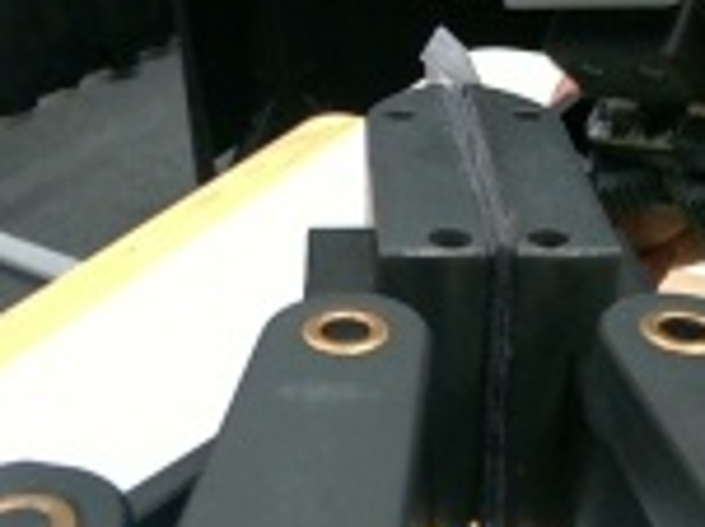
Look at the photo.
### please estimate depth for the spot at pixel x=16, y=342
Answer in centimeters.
59.8cm

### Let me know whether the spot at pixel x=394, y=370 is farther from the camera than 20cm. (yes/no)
no

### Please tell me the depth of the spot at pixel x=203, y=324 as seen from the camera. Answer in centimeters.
58.5cm

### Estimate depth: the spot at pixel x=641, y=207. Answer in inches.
12.0in

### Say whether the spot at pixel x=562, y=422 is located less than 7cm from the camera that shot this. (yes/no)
no

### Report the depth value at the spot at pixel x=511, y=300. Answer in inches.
3.5in

